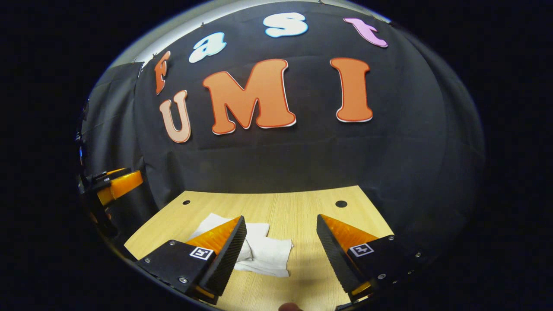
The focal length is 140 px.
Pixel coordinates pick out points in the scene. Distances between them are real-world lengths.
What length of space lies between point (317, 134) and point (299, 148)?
0.10 metres

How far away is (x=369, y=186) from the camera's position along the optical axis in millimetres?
608

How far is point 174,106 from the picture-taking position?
52.8 centimetres

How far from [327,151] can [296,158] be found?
13.8 cm

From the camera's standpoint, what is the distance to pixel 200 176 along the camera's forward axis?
0.71m

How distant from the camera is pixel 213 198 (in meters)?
0.69

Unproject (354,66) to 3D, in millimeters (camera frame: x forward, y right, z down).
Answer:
(352, 298, -405)

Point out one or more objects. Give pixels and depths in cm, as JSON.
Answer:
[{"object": "black cloth wall", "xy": [276, 164], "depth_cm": 60.6}, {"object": "wooden table", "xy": [298, 212], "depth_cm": 50.1}]

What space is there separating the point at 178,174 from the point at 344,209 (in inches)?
37.67

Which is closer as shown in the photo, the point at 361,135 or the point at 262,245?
the point at 262,245

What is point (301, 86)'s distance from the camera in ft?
1.43

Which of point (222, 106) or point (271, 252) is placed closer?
point (271, 252)

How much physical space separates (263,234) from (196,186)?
60.3 cm

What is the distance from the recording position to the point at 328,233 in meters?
0.10

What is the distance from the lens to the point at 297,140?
540 mm

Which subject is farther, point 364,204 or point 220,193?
point 220,193

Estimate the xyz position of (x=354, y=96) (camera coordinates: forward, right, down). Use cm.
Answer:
(42.1, 29.3, -26.9)

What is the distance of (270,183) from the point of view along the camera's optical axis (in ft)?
2.17
